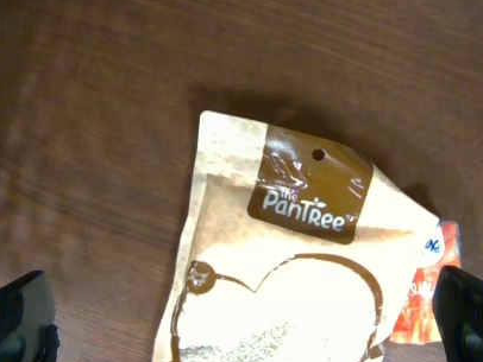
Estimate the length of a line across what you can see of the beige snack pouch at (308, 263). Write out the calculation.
True span ≈ 15.1 cm
Edge pixels: (181, 238), (409, 284)
Span in the image = √((409 − 181)² + (284 − 238)²) = 233 px
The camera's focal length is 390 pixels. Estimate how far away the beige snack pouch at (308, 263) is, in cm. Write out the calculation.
Depth = focal length × true span / span in the image = 390 × 15.1 / 233 = 25.3 cm
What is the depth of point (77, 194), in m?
0.275
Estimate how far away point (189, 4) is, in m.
0.277
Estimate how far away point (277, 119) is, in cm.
27.3
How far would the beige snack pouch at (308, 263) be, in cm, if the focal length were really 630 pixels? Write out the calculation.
Depth = focal length × true span / span in the image = 630 × 15.1 / 233 = 40.8 cm
